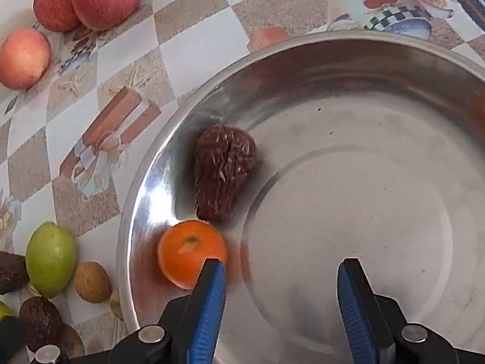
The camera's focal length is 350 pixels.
Q: Which side of the orange at pixel [183, 249], right or left in the image, would need padding to protect it from a sideways knock against the big green fruit at pixel [51, 254]?
A: Left
Q: What sign is the big green fruit at pixel [51, 254]'s horizontal offset from centre if rightward counts as positive, positive or negative?
A: Negative
Q: If you kept only the pixel columns with index above width / 2, would the part of the steel bowl at pixel [399, 158] still be visible?
A: Yes
